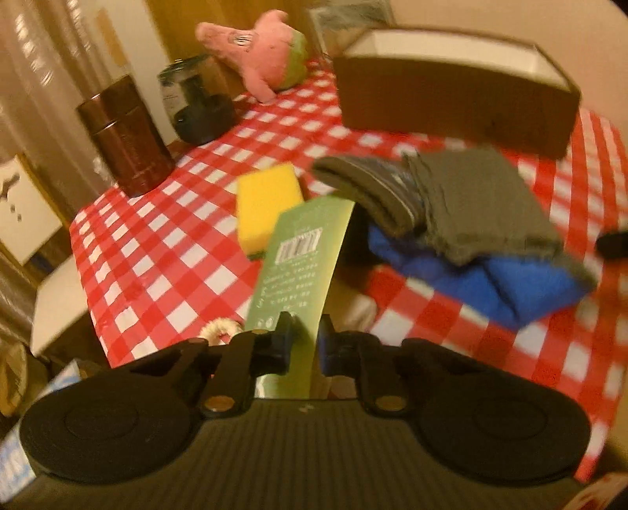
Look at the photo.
Query: Can you tell how far point (216,8) is from the camera?
Result: ~0.442 meters
Query: So how much further back is point (241,31) than point (506,458), then?
Result: ~0.439 meters
Query: Distance of point (271,115) relative to point (506,458)?
Result: ~0.555 meters
Query: Point (196,166) is less than 1 meter from camera, true? (yes/no)
Result: yes
Query: In this picture, how far from the camera is point (504,35)?
Result: ~0.389 meters
Query: What depth does the camera see point (320,37) at?
Result: ~0.549 meters
Query: Judging from the image, how far is point (241,31) from point (320,37)?
Result: ~0.189 meters
Query: Estimate, in the real 3D scene, the distance from point (504,35) to point (196,166).
Result: ~0.693 meters
